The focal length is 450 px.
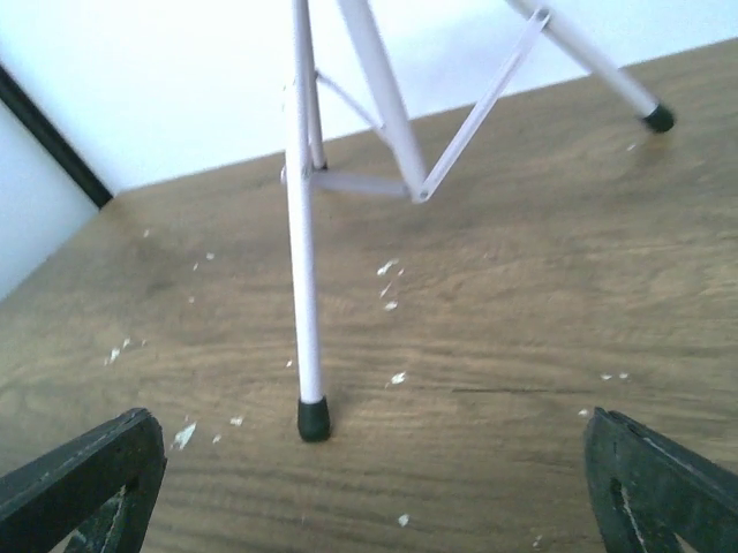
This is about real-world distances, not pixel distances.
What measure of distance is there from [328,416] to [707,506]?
0.740 ft

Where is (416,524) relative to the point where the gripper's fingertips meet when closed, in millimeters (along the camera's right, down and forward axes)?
(23, 87, 123)

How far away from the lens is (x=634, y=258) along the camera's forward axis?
28.6 centimetres

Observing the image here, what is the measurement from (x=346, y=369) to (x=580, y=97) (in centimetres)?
37.5

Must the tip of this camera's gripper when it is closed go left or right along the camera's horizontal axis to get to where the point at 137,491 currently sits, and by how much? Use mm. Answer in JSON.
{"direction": "left", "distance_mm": 46}

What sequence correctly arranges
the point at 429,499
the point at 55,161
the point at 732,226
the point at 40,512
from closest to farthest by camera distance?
the point at 40,512 < the point at 429,499 < the point at 732,226 < the point at 55,161

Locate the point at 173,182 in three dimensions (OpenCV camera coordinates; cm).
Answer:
(-32.6, -15.8, 75.5)

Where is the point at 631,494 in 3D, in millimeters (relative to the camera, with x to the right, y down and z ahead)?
(47, 39, 80)

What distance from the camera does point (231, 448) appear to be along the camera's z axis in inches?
11.60

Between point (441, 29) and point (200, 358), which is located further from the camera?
point (441, 29)

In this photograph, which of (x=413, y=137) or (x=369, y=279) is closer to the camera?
(x=413, y=137)

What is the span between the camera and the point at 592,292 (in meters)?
0.279

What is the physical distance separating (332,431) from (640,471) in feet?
0.719

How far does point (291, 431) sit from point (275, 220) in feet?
0.926

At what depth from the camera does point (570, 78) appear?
499mm

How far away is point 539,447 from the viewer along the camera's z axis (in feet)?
0.733

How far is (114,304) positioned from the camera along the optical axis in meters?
0.506

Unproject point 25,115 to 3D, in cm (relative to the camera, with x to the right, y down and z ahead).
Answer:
(-56.2, -26.5, 73.4)

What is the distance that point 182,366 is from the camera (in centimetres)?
37.8

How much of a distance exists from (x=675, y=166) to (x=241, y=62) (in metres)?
0.514

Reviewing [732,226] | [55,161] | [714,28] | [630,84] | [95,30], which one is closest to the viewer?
[732,226]

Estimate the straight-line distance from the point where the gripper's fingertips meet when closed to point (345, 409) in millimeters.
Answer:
196

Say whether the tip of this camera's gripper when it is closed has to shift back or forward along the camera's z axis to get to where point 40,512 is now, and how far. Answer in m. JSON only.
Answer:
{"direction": "back", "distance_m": 0.033}

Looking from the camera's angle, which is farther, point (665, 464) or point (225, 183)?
point (225, 183)

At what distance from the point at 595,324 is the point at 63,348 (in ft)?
1.666

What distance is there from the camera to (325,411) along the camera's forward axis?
26.7cm

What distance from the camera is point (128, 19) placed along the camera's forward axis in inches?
23.21
